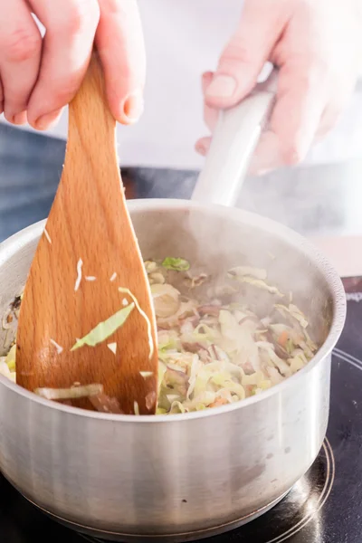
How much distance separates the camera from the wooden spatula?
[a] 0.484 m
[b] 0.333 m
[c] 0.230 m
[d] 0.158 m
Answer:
[a] 0.484 m
